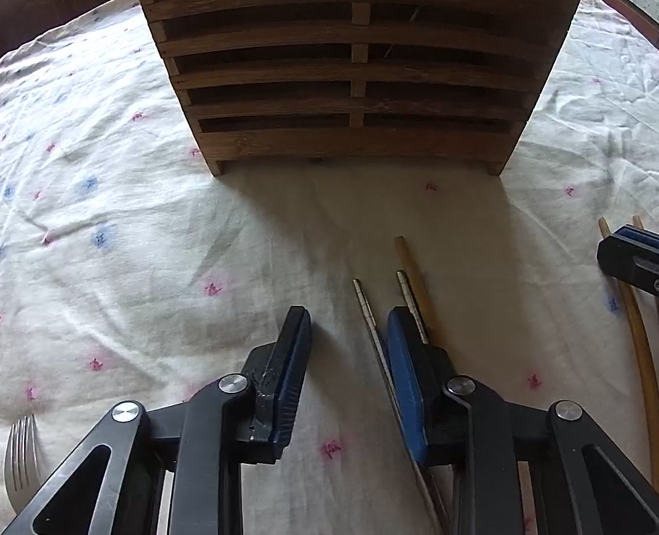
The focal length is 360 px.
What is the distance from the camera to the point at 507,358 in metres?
0.121

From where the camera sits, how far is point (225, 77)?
112 millimetres

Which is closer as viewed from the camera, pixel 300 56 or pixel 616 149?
pixel 300 56

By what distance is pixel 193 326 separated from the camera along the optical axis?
0.424 feet

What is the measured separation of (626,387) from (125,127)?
0.289 metres

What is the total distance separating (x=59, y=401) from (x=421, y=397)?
14.1cm

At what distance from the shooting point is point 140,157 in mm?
167

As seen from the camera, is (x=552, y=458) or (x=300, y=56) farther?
(x=300, y=56)

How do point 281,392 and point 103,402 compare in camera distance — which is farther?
point 103,402

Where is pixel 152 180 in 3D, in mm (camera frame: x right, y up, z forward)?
(-87, 40, 160)

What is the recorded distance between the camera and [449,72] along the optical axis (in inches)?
4.28

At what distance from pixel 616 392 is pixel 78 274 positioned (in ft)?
0.785

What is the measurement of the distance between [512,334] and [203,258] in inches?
4.92

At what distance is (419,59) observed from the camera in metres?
0.107

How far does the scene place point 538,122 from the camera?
173 millimetres

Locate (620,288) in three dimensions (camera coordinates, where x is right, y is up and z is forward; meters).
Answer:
(0.134, -0.014, 0.128)

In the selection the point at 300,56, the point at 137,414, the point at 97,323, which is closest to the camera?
the point at 137,414

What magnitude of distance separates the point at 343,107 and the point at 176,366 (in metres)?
0.115

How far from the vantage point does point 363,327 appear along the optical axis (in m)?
0.128

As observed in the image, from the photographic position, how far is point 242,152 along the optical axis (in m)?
0.150

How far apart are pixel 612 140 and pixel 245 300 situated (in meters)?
0.230

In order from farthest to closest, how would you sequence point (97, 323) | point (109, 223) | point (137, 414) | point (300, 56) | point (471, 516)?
1. point (109, 223)
2. point (97, 323)
3. point (300, 56)
4. point (137, 414)
5. point (471, 516)

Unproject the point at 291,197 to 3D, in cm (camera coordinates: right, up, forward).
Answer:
(-1.6, 3.0, 15.3)
